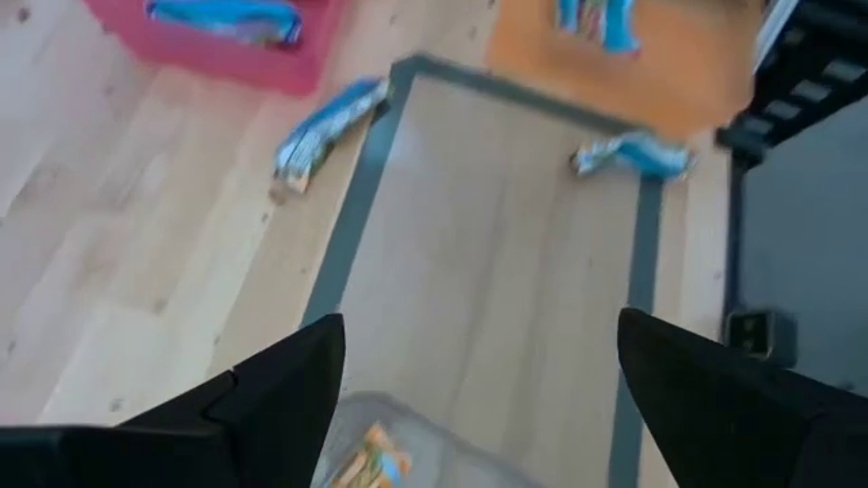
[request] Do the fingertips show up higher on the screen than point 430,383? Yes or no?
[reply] Yes.
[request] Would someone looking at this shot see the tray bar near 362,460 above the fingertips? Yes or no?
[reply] No.
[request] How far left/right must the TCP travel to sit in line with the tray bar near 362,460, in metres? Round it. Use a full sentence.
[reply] The left-right offset of the tray bar near 362,460 with respect to the end effector is 0.06 m left.
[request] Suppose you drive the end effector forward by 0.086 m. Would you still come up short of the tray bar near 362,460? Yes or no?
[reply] yes
